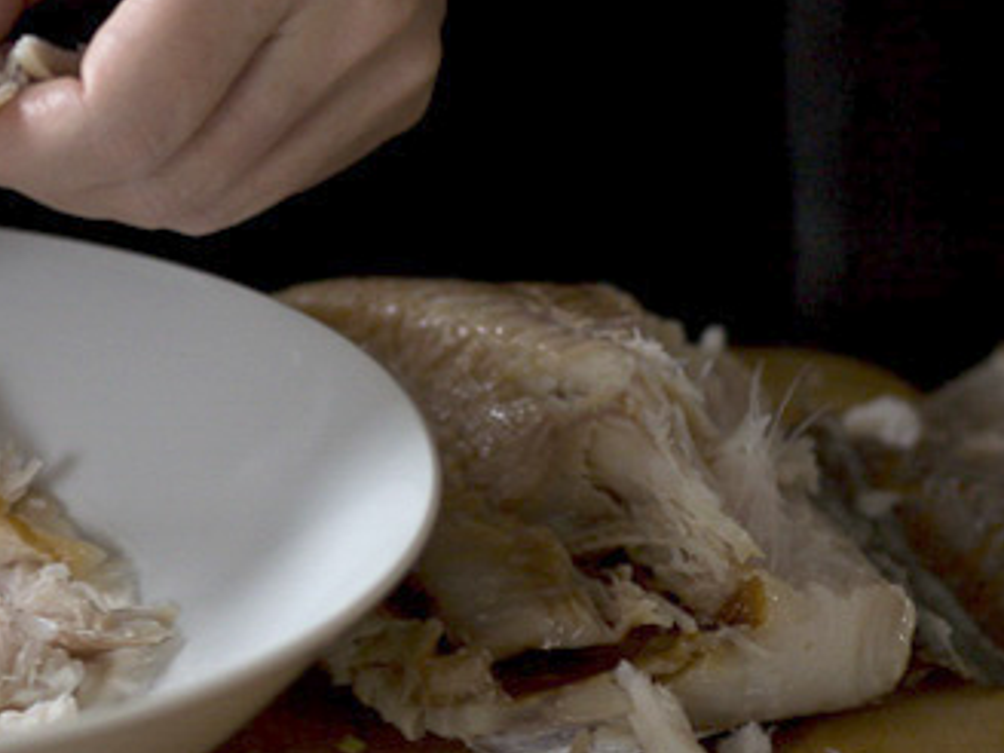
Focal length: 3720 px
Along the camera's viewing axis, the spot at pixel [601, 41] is eighty centimetres out.
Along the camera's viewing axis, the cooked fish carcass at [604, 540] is sixty-four centimetres out.
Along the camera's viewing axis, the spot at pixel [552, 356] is sixty-four centimetres out.
